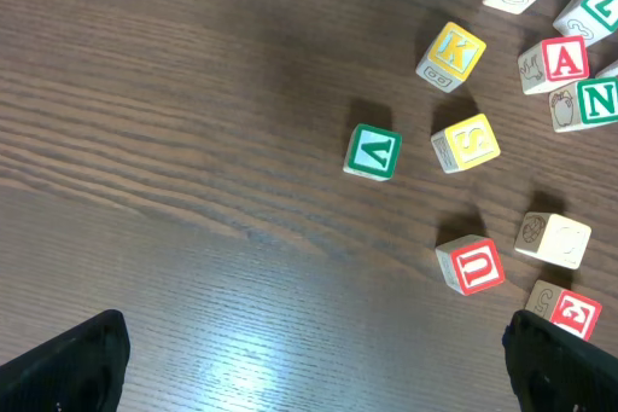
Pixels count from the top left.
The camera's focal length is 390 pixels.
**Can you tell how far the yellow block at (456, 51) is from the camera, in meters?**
0.260m

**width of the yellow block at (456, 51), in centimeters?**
3.0cm

